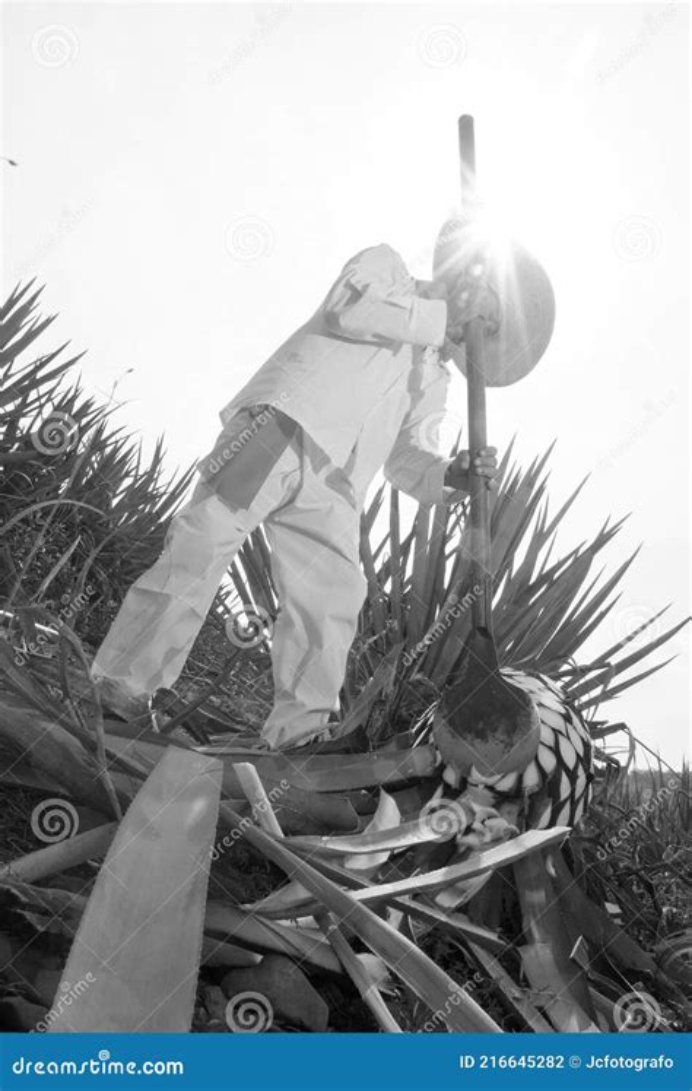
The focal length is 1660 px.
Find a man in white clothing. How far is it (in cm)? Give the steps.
Location: (307, 487)
Endpoints: (114, 706), (425, 285)
Span in pixels = sqrt((425 - 114)**2 + (706 - 285)**2) = 523 px
Physical span ~ 125.6 cm
Depth = focal length * physical span / span in pixels = 1660 * 125.6 / 523 = 398.7 cm
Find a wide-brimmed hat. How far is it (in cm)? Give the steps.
Location: (510, 292)
Endpoints: (460, 218), (532, 368)
Span in pixels = sqrt((532 - 460)**2 + (368 - 218)**2) = 166 px
Physical span ~ 40.1 cm
Depth = focal length * physical span / span in pixels = 1660 * 40.1 / 166 = 401.0 cm
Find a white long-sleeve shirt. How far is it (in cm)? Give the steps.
Location: (367, 379)
Endpoints: (349, 262), (396, 487)
Span in pixels = sqrt((396 - 349)**2 + (487 - 262)**2) = 230 px
Physical span ~ 56.4 cm
Depth = focal length * physical span / span in pixels = 1660 * 56.4 / 230 = 407.1 cm
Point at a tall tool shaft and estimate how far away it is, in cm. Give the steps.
Location: (476, 408)
Endpoints: (467, 114), (489, 631)
Span in pixels = sqrt((489 - 467)**2 + (631 - 114)**2) = 517 px
Physical span ~ 112.6 cm
Depth = focal length * physical span / span in pixels = 1660 * 112.6 / 517 = 361.5 cm
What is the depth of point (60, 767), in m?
2.870
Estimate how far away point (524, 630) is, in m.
4.075
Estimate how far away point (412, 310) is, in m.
3.938
